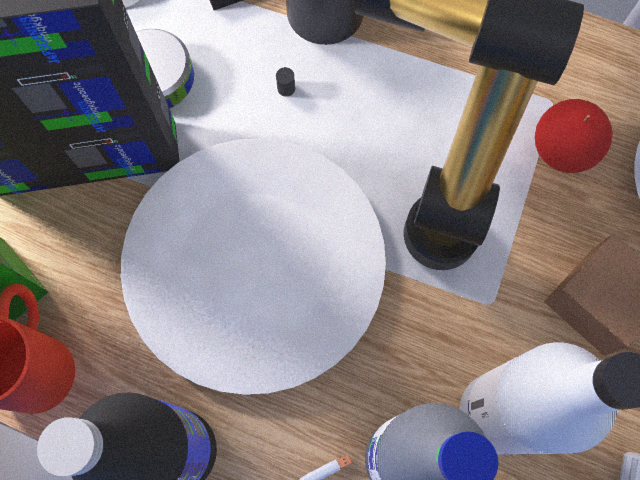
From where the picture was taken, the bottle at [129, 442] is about 17 inches away.
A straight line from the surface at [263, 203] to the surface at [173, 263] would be 4 inches long.
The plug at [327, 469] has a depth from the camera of 26 inches.
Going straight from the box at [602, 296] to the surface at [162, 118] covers 17 inches.
